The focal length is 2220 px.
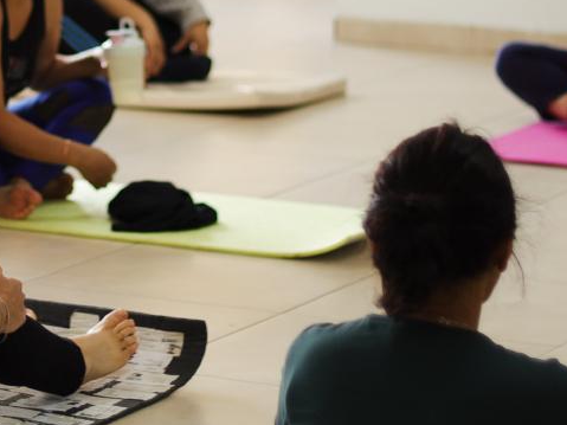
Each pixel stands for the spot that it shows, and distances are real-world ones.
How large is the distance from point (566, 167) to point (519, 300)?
1490 mm

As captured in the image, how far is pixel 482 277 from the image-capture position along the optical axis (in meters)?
2.18

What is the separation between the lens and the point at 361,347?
2152mm

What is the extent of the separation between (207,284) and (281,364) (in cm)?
59

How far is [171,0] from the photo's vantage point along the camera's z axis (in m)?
7.08

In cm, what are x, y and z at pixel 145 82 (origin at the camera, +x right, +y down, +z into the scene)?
(-43, -40, 689)

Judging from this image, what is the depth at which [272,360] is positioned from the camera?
391 cm

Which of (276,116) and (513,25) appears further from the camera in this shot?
(513,25)

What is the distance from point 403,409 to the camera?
212 centimetres

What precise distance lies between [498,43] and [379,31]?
49 centimetres

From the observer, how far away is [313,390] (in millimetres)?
2166

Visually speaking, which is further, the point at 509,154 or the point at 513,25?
the point at 513,25

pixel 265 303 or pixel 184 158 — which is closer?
pixel 265 303

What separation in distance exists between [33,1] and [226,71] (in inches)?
92.0

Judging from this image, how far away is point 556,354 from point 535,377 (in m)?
1.90

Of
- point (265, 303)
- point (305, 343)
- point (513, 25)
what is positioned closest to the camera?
point (305, 343)

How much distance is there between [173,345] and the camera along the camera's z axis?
393 cm

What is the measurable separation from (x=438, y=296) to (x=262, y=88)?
4659mm

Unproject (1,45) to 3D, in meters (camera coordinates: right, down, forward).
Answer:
(-0.63, -0.37, 4.92)

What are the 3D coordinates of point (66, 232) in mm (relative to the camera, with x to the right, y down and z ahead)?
(-481, 45, 4934)

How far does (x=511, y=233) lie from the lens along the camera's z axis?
2.19 m

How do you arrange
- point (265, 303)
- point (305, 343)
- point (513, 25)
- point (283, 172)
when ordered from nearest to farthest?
1. point (305, 343)
2. point (265, 303)
3. point (283, 172)
4. point (513, 25)

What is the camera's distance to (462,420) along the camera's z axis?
210 cm
